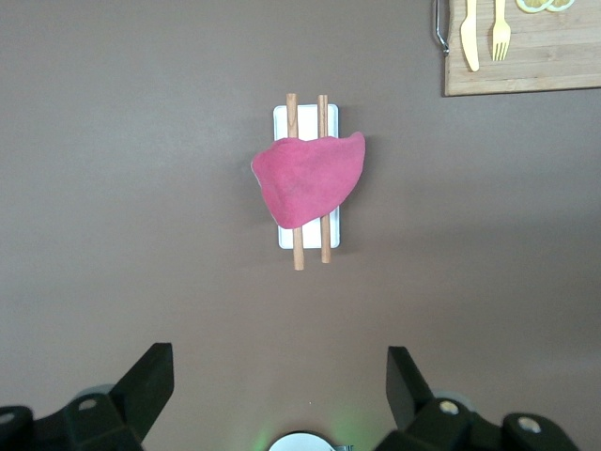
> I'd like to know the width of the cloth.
10.7 cm
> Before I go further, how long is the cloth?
16.1 cm
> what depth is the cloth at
49.3 cm
